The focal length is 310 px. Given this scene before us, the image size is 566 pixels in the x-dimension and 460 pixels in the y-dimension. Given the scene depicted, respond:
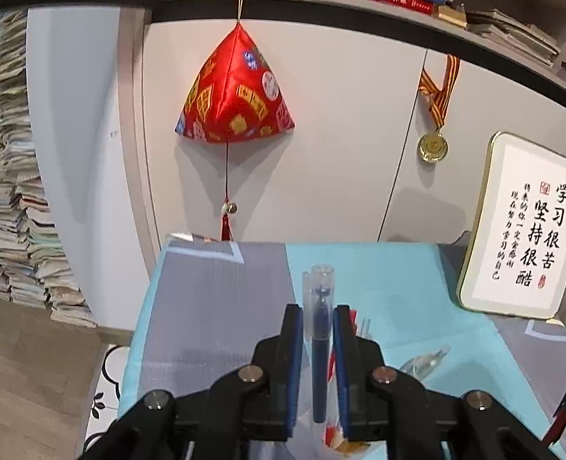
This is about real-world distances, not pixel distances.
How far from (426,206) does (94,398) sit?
3.385 feet

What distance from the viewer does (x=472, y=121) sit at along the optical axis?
1.782 feet

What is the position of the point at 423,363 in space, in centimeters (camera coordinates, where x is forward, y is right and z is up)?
(15.0, 7.9, -7.7)

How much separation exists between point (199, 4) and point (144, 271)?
0.570m

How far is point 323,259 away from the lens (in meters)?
0.421

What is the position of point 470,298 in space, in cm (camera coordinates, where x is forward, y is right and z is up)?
(34.2, 24.4, -9.1)

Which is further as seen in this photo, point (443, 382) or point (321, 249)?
point (321, 249)

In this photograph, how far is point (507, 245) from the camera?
32.3 centimetres

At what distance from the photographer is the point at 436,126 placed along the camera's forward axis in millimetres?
534

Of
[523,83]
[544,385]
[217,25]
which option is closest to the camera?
[544,385]

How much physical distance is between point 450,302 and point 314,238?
0.386 metres

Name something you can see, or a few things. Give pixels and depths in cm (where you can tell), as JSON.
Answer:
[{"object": "blue pen", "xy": [320, 361]}, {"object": "framed calligraphy sign", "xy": [528, 226], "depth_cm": 31.3}, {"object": "table", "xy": [395, 291], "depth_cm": 37.5}, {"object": "translucent pen cup", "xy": [320, 454], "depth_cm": 15.6}]

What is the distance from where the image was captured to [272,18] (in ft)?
1.481

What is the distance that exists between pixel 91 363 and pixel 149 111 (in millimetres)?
746

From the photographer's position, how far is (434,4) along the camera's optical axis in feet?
1.388

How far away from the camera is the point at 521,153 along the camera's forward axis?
303 mm

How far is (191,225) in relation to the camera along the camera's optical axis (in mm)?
672

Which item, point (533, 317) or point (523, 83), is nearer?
point (533, 317)
